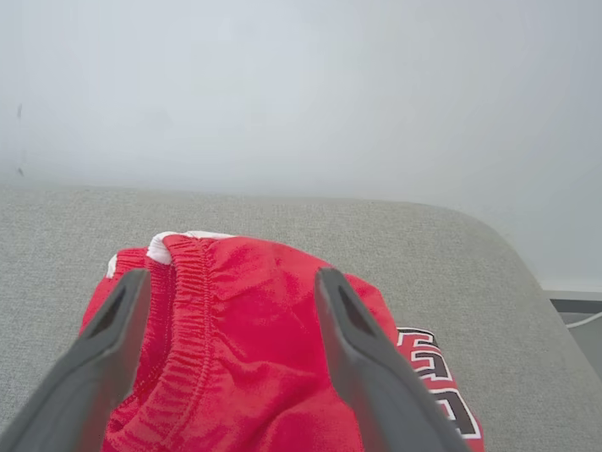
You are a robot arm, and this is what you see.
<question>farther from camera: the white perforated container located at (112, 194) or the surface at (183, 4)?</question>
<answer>No white perforated container visible.</answer>
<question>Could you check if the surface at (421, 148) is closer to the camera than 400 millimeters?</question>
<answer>No.</answer>
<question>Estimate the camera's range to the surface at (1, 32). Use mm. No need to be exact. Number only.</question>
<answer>415</answer>
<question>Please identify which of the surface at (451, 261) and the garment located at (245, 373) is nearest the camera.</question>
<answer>garment located at (245, 373)</answer>
